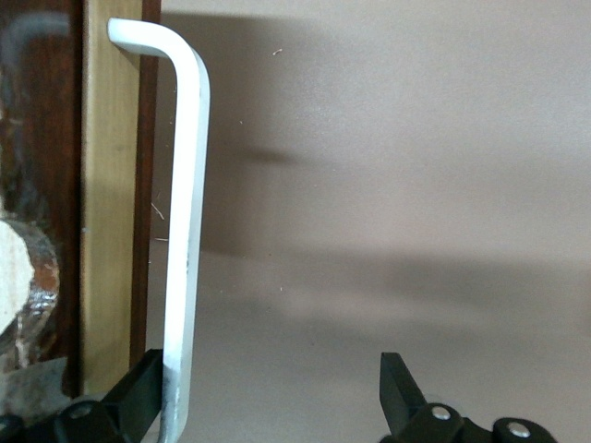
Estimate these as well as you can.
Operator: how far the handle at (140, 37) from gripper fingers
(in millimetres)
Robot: I'd put it at 139 millimetres.
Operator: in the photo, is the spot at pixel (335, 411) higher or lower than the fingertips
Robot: The spot at pixel (335, 411) is lower in the photo.
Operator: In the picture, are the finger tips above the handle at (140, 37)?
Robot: No.
